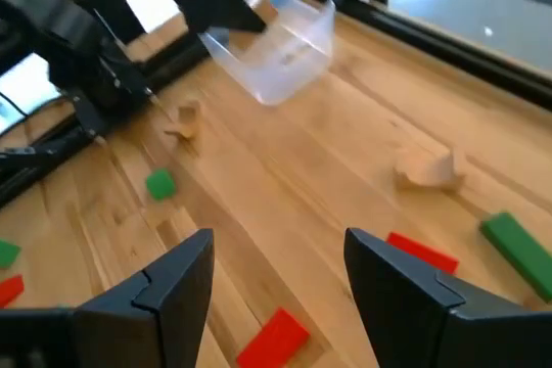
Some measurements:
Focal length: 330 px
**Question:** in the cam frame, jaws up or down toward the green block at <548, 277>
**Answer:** down

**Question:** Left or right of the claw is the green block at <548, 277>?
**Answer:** right

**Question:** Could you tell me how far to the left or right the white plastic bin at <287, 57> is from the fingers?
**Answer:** 3.3 centimeters to the right

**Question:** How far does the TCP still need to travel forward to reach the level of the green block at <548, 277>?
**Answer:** 12.3 centimeters

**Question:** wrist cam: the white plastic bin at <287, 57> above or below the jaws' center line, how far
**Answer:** 5.9 centimeters up

